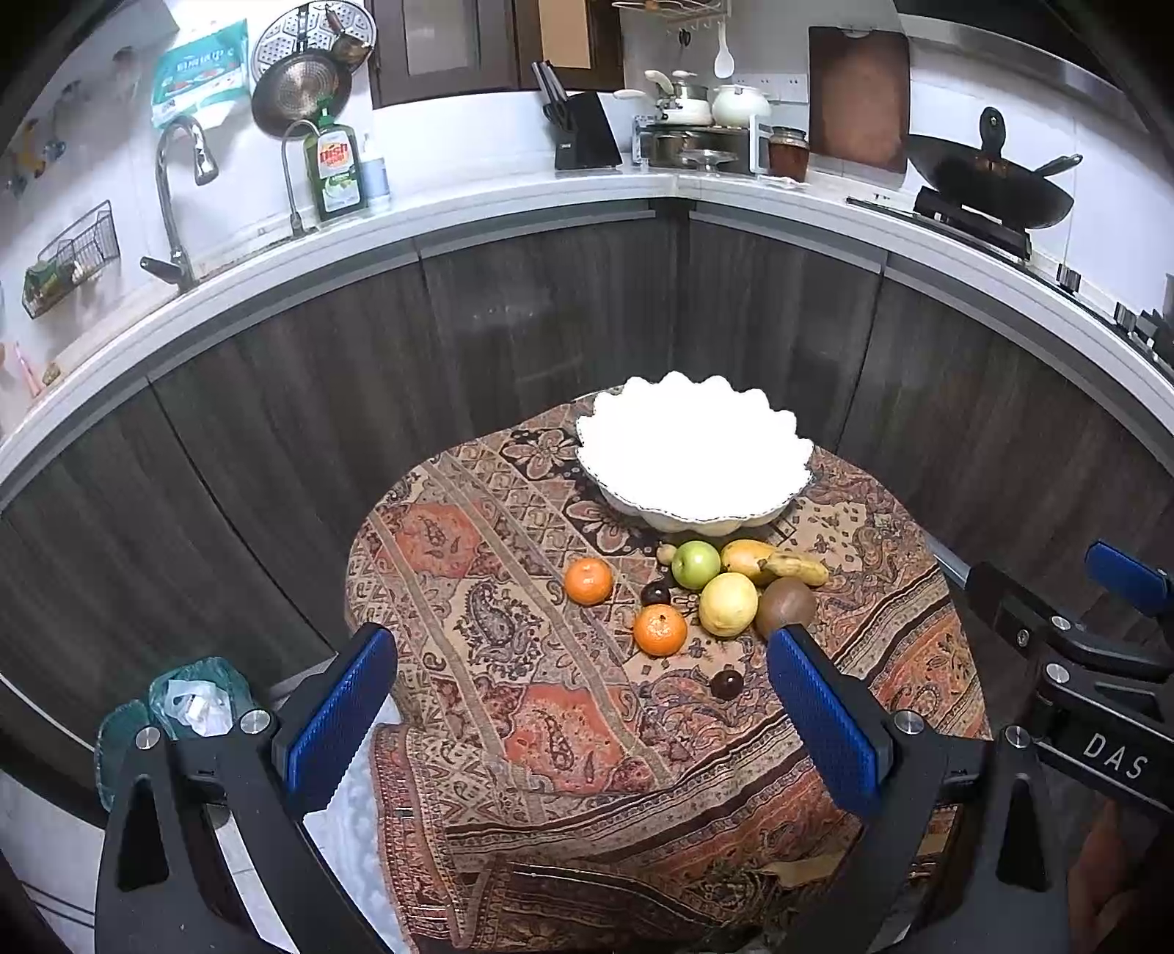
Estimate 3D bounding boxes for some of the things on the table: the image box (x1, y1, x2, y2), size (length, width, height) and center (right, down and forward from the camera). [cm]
1. orange tangerine: [633, 604, 688, 657], [4.5, 3.5, 3.3], [6.5, 13.8, 37.8] cm
2. orange tangerine: [564, 558, 613, 606], [4.3, 3.3, 3.1], [0.3, 10.4, 42.3] cm

